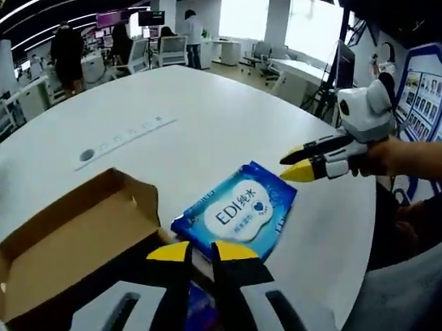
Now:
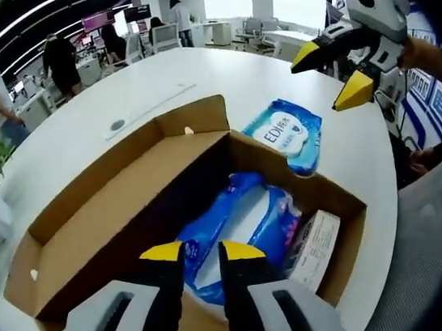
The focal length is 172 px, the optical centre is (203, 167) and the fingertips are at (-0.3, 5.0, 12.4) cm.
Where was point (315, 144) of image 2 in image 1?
[276, 229]
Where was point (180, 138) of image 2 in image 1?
[127, 204]
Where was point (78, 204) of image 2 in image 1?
[40, 235]
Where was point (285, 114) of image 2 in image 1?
[254, 183]
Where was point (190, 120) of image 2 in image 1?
[134, 194]
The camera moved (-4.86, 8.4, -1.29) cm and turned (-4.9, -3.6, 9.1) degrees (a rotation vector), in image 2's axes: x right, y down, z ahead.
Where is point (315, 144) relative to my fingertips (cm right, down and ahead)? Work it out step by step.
In image 1: (276, 229)
Lens distortion: too large to triangulate
Depth ≈ 22.4 cm
Right of the camera ≈ 17.3 cm
Down from the camera ≈ -3.5 cm
Offset = (right, down, depth) − fingertips = (17.3, -3.5, 22.4) − (-0.3, 5.0, 12.4) = (17.6, -8.5, 10.0) cm
Between the fingers? no
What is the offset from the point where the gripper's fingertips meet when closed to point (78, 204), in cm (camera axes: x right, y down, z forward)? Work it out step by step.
In image 1: (40, 235)
Lens distortion: too large to triangulate
Depth ≈ 20.5 cm
Right of the camera ≈ -19.0 cm
Down from the camera ≈ 5.6 cm
Offset = (right, down, depth) − fingertips = (-19.0, 5.6, 20.5) − (-0.3, 5.0, 12.4) = (-18.7, 0.6, 8.1) cm
Between the fingers? no
